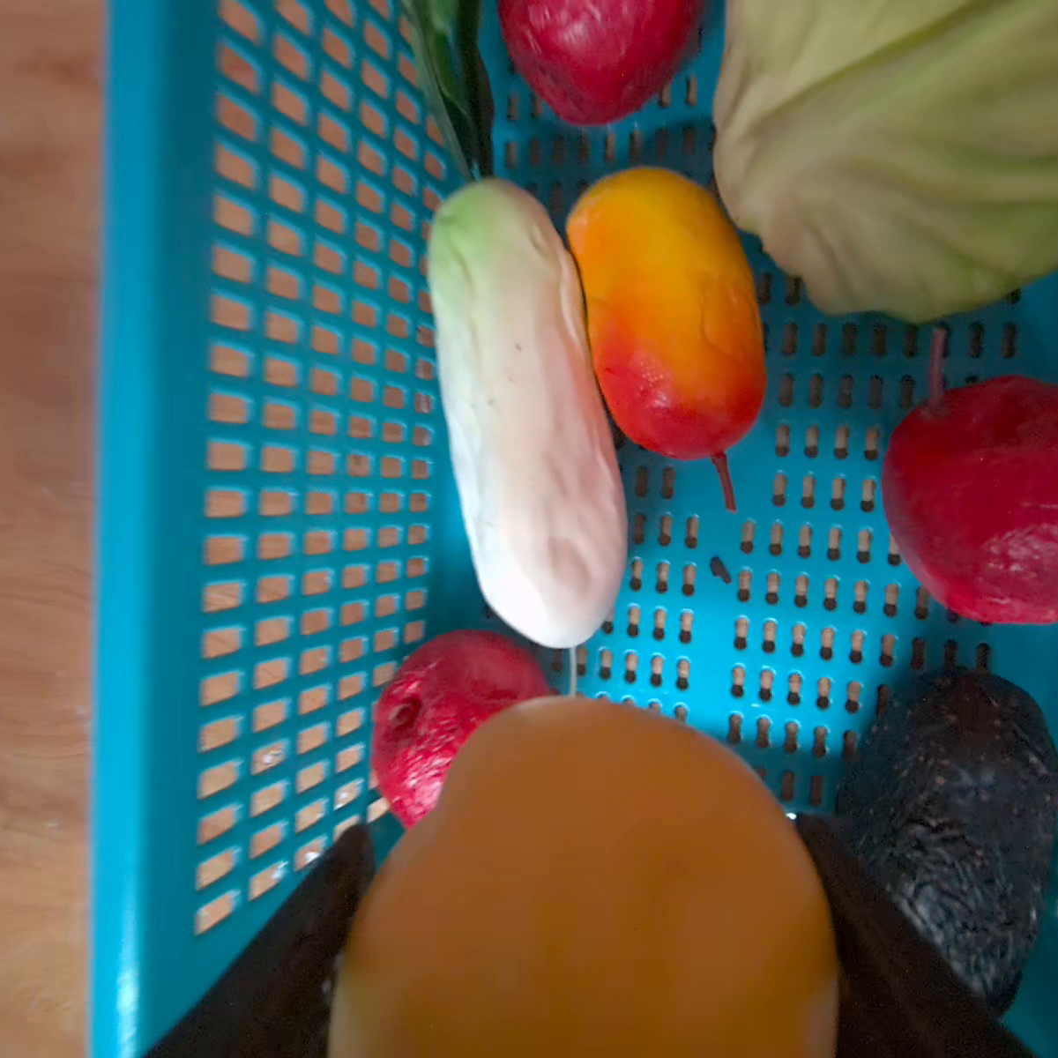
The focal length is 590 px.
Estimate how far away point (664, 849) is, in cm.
6.8
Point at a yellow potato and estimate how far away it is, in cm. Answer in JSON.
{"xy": [597, 909], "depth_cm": 6.3}
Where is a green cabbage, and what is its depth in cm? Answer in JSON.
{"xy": [943, 141], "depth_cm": 11.6}
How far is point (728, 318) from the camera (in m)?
0.158
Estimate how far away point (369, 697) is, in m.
0.191
